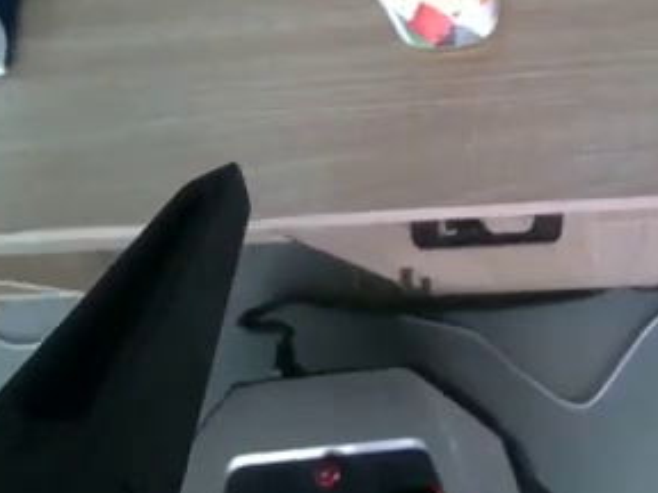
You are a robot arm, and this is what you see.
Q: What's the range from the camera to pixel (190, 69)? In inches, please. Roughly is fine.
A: ~19 in
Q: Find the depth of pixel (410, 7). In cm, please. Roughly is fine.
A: ~38 cm
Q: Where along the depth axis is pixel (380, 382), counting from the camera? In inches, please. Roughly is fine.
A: ~37 in
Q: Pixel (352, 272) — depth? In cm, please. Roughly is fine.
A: ~116 cm
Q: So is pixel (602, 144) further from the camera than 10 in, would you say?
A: Yes
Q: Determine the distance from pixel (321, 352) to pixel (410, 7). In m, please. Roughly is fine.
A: ~0.87 m
